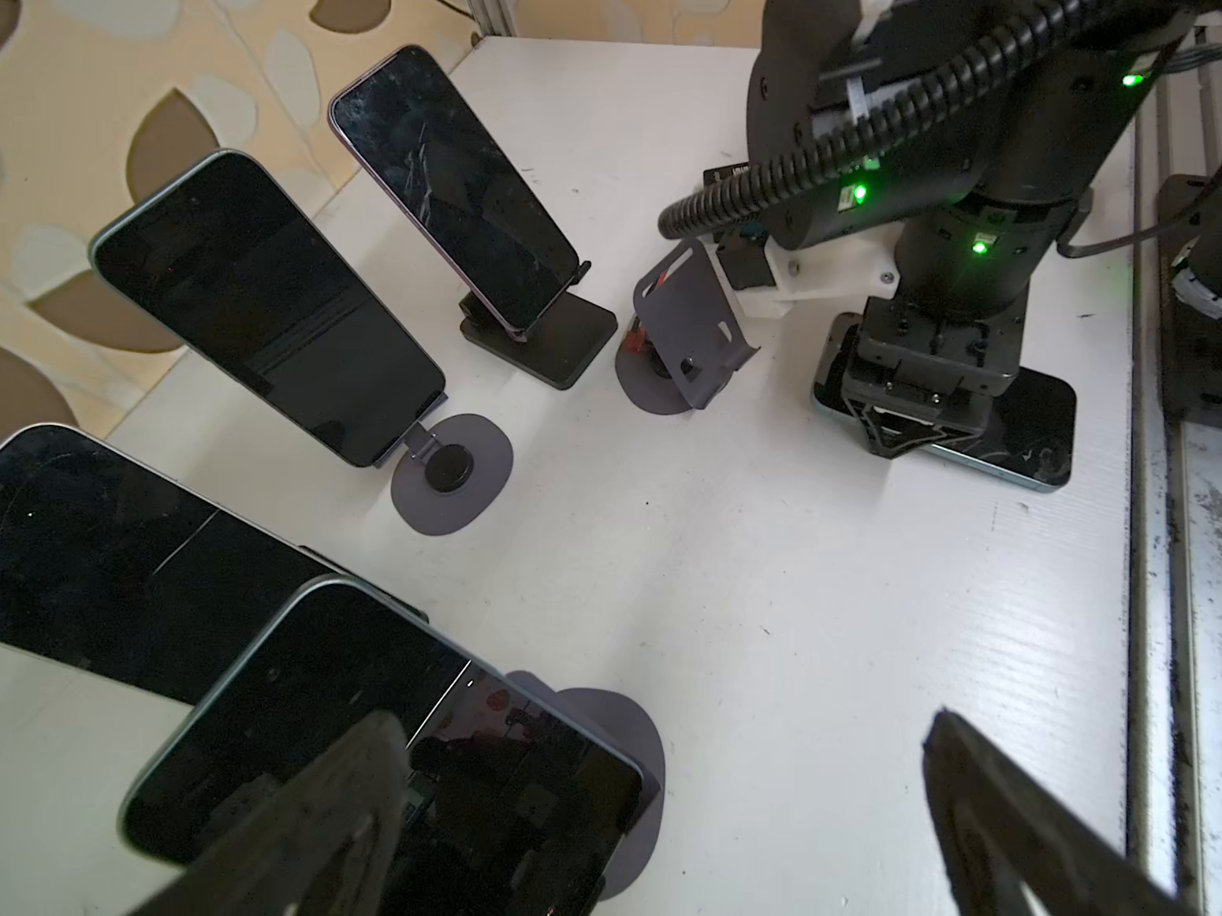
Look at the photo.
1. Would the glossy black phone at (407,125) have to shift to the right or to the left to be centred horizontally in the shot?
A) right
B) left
A)
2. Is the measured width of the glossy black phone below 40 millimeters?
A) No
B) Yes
A)
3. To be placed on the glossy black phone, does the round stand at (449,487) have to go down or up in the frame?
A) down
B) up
B)
